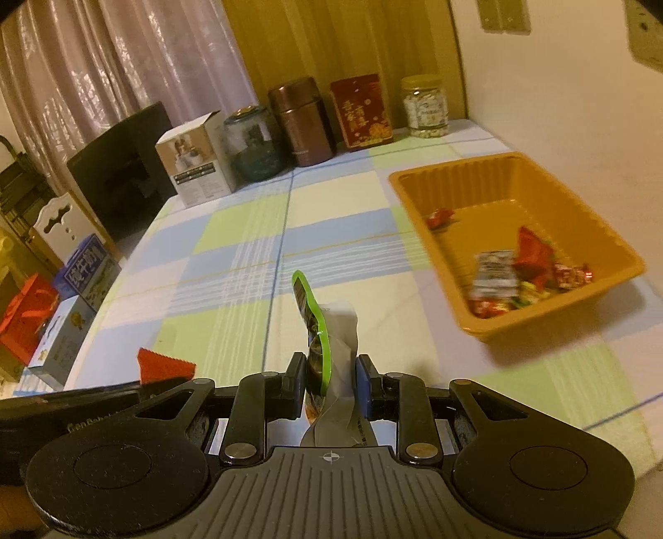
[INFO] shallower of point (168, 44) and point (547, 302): point (547, 302)
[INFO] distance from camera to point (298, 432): 243 mm
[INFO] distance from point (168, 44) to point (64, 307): 1329 mm
